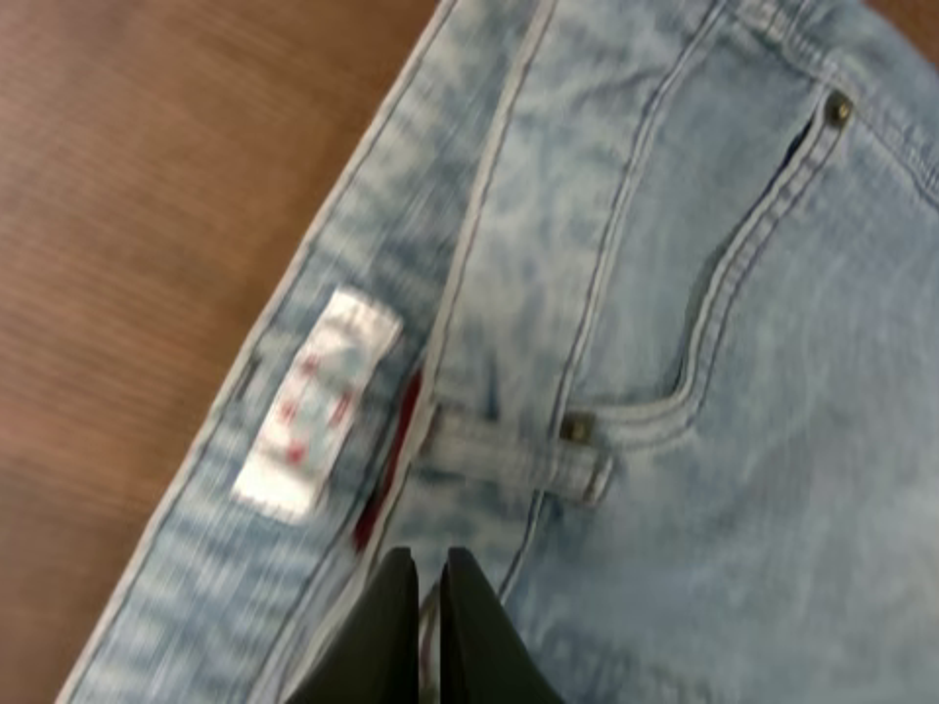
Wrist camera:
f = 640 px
If the hand sits mid-frame, which side of it, right or left, has less room to spare because of the metal rivet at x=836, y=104?
a) right
b) left
Answer: a
Cropping away the half of the image without the metal rivet, which half would be kept, right or left?
a) left
b) right
Answer: b
